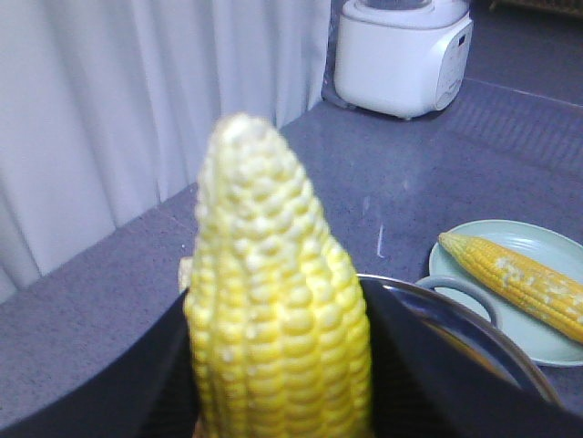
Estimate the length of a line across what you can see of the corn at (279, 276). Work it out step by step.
Physical span ~ 3.5 cm
Edges: (192, 276), (356, 276)
Span in pixels = 356 - 192 = 164 px
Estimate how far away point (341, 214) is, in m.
0.639
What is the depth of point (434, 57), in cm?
73.0
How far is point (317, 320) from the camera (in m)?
0.086
